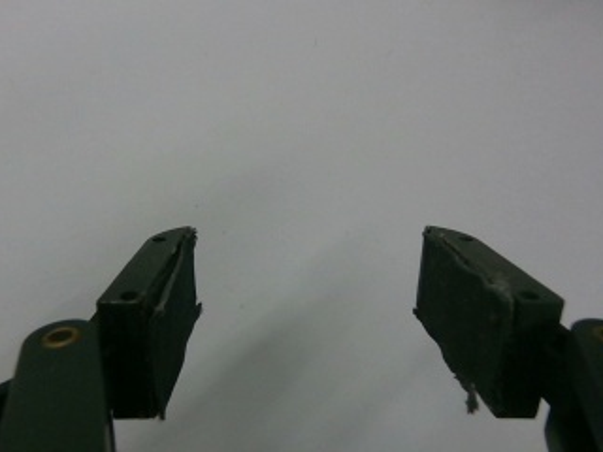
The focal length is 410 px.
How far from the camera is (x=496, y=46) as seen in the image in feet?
0.844

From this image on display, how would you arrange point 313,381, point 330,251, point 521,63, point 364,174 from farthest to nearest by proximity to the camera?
point 521,63 → point 364,174 → point 330,251 → point 313,381

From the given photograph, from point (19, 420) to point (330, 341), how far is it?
10.9cm

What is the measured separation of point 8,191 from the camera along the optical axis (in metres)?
0.165

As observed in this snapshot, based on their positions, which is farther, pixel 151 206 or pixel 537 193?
pixel 537 193

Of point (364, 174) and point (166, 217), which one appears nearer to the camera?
point (166, 217)

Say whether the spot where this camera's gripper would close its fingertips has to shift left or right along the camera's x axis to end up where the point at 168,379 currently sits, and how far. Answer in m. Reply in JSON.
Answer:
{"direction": "left", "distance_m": 0.027}

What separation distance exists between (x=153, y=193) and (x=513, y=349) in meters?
0.146

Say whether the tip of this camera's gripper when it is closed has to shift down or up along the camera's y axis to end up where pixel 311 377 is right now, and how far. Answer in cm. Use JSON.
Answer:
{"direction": "down", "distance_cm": 4.3}

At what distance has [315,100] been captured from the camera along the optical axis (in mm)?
215

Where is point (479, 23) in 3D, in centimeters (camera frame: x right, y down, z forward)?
(11.4, -13.0, 26.9)

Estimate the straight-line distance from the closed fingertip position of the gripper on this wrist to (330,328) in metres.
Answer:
0.046

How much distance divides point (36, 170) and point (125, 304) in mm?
143

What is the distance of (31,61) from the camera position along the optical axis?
0.699ft

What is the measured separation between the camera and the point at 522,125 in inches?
8.64

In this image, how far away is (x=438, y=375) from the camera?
0.143 metres

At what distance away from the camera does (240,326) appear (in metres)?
0.144

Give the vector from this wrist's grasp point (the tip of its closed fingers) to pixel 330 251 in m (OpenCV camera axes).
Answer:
(0.009, 0.003, 0.052)

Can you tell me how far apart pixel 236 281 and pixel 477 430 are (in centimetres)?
9.5

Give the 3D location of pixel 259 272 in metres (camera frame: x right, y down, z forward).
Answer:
(-0.017, 0.018, 0.157)

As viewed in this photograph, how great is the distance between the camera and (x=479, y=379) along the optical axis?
0.262 ft

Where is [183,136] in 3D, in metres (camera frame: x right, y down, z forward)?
(-0.056, -0.043, 0.192)

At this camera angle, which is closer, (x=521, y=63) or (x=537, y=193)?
(x=537, y=193)

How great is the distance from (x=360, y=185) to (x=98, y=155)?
0.394 ft

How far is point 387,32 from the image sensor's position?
0.839 ft

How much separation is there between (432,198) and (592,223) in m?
0.071

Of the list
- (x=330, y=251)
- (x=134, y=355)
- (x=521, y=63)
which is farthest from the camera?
(x=521, y=63)
